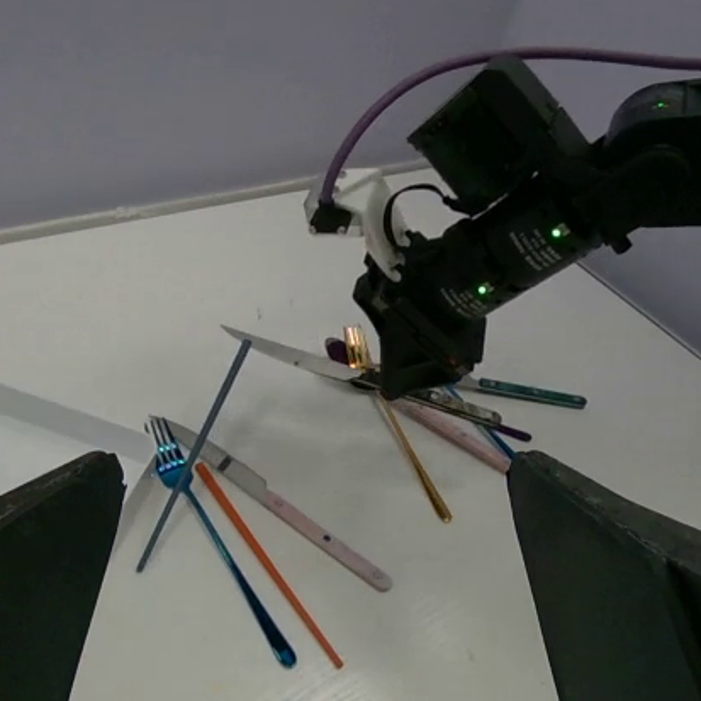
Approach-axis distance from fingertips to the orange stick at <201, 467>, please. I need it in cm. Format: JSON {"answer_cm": 20.1}
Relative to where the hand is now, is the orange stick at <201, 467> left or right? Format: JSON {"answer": "left"}
